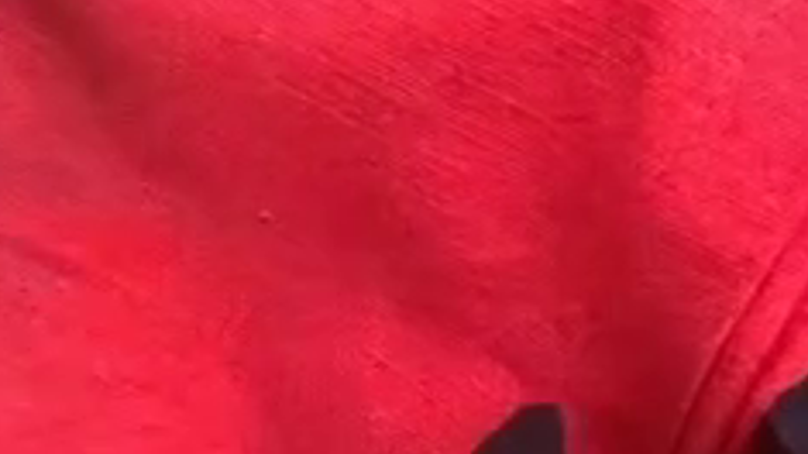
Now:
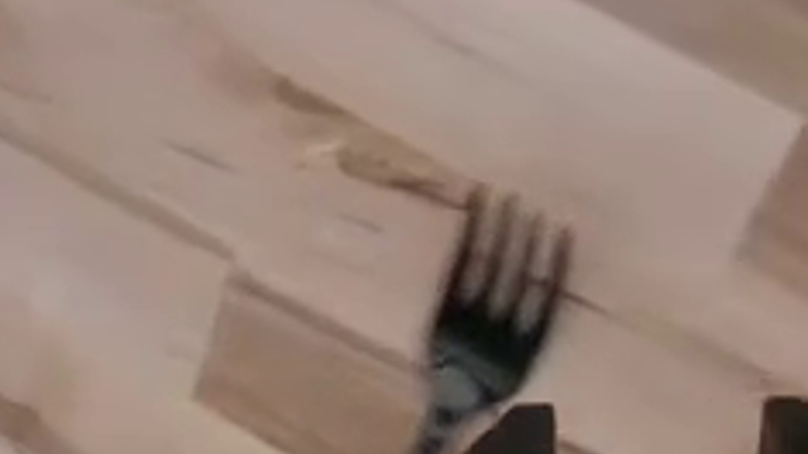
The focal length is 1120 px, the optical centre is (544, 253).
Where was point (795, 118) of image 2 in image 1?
out of view
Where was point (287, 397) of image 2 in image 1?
out of view
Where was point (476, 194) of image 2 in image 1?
out of view
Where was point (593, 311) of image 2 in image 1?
out of view
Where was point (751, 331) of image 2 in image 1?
out of view
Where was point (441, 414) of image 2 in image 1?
out of view
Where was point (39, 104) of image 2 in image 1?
out of view
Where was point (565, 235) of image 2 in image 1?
out of view
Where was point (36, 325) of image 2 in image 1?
out of view
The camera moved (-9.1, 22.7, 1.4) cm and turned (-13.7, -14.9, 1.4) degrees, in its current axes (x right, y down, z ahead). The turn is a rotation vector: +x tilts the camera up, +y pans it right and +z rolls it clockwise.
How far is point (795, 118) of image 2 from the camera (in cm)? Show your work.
Match in image 1: out of view, so can't triangulate
Depth ≈ 21.7 cm
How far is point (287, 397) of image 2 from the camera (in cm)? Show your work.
Match in image 1: out of view, so can't triangulate
Depth ≈ 27.2 cm
